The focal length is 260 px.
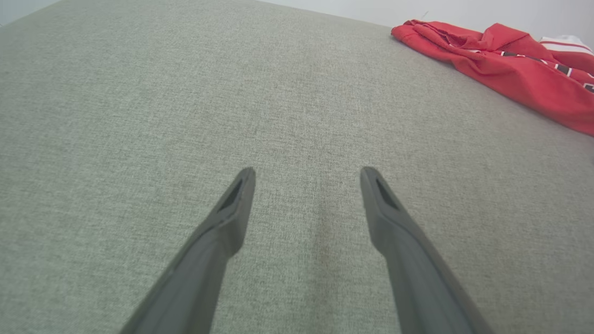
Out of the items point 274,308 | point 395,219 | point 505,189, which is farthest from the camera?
point 505,189

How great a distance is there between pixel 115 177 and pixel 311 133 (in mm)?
131

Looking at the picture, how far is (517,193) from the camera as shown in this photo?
0.187 m

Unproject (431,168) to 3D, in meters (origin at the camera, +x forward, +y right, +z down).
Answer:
(0.190, 0.101, 0.001)

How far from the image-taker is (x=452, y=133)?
21.6 cm

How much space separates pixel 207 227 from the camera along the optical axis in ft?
0.257

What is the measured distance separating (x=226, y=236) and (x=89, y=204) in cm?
11.7

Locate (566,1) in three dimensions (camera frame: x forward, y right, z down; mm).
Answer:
(514, 597, -369)

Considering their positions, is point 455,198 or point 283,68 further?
point 283,68

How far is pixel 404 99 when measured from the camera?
0.237 m

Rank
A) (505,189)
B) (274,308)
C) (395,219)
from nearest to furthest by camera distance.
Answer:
(395,219) → (274,308) → (505,189)

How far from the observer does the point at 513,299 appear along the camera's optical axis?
0.144 m

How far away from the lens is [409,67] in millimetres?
282

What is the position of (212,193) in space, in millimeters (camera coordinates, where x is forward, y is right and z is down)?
(159, -51, 16)

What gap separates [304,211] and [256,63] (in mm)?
157

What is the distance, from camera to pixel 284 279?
139 millimetres

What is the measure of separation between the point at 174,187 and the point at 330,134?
113 millimetres

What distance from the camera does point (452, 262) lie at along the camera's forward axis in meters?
0.153

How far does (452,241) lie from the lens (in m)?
0.160

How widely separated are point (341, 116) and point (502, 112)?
0.175 metres

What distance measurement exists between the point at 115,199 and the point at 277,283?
0.343 ft

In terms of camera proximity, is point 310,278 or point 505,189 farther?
point 505,189

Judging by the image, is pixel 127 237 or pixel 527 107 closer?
pixel 127 237
